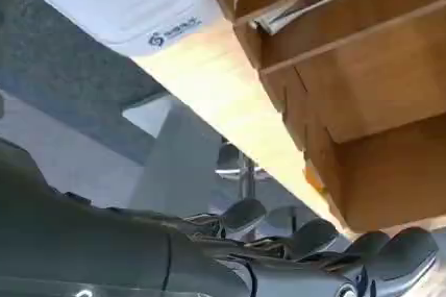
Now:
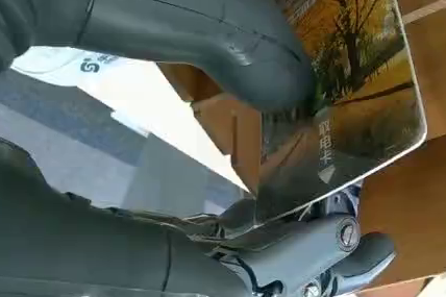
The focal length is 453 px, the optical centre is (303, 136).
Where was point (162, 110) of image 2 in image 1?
[204, 93]
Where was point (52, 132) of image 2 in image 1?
[65, 129]
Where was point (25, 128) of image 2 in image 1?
[39, 124]
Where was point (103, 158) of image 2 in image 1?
[112, 157]
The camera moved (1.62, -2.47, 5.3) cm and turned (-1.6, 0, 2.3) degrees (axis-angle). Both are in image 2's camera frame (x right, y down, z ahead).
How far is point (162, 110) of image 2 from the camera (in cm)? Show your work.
In image 1: (204, 93)
Lens distortion: small
With the camera's turn undone = (204, 93) rotated by (1.6, 0, -2.3) degrees = (202, 84)
Parallax in x = 202 - 162 = 40 px
Pixels from centre = 202 - 303 = -101 px
Depth = (focal length * move right - pixels from centre * move ahead) / parallax = (453 * 1.62 - (-101) * 5.3) / 40 = (733.86 - (-535.3)) / 40 = 1269.16 / 40 = 31.7 cm
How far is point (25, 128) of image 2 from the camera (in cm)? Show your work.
In image 1: (39, 124)
Lens distortion: small
With the camera's turn undone = (39, 124) rotated by (1.6, 0, -2.3) degrees = (38, 122)
Parallax in x = 38 - 25 = 13 px
Pixels from centre = 38 - 303 = -265 px
Depth = (focal length * move right - pixels from centre * move ahead) / parallax = (453 * 1.62 - (-265) * 5.3) / 13 = (733.86 - (-1404.5)) / 13 = 2138.36 / 13 = 164.5 cm
